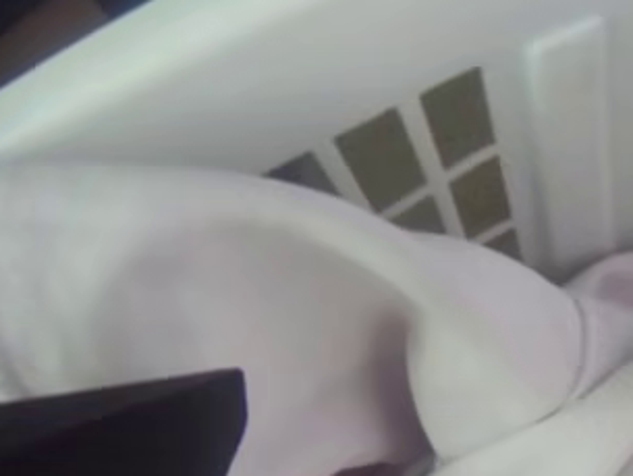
How far is the spot at (351, 7) from me, looking through this camera? Use centimetres. Leave out the unit.
=> 12.8
The spot at (573, 238) — depth? Use centimetres. Leave out the unit.
=> 22.9
Depth order question: does the spot at (181, 115) come after the spot at (578, 312) going away from the camera?
=> No.
In this image, is the spot at (480, 431) over 33 centimeters away from the camera?
=> No.
